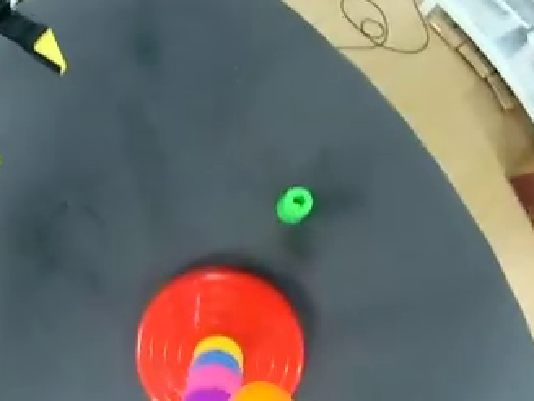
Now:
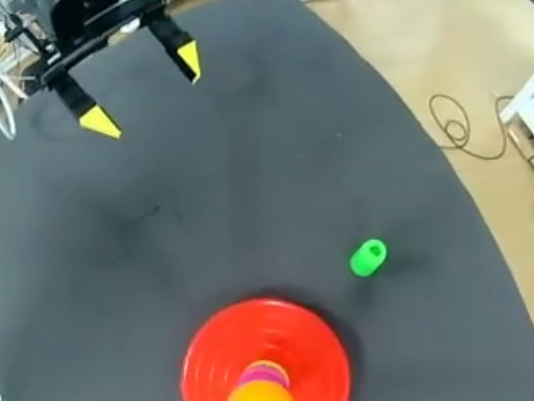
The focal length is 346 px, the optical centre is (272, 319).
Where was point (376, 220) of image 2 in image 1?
[298, 160]
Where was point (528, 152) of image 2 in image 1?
[454, 41]
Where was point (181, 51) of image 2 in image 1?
[38, 46]
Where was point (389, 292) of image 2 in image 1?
[325, 234]
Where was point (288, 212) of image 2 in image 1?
[201, 174]
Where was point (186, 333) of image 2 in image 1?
[131, 326]
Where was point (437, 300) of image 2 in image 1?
[377, 231]
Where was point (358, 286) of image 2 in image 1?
[292, 235]
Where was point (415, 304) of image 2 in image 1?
[355, 240]
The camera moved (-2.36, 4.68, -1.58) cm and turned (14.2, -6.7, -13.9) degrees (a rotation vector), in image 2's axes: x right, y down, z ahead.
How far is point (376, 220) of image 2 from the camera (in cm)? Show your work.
Same point in image 1: (298, 160)
Lens distortion: too large to triangulate
Estimated depth ≈ 36.2 cm
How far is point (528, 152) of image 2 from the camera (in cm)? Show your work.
Same point in image 1: (454, 41)
Lens distortion: too large to triangulate
Estimated depth ≈ 110.0 cm
